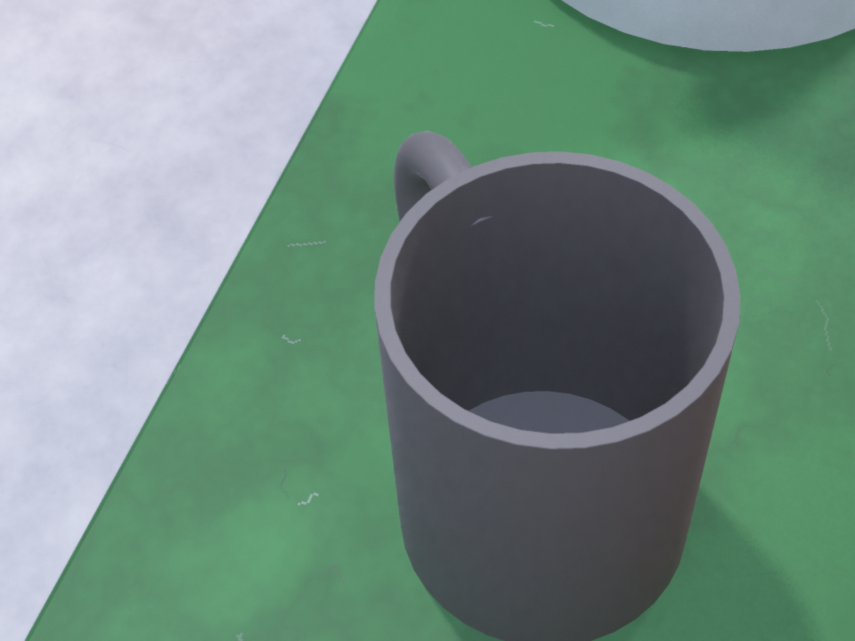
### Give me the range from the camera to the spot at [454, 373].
~34.0 centimetres

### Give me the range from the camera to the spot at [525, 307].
~33.1 centimetres

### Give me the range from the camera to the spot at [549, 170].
~29.2 centimetres

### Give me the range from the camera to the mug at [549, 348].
~34.5 centimetres

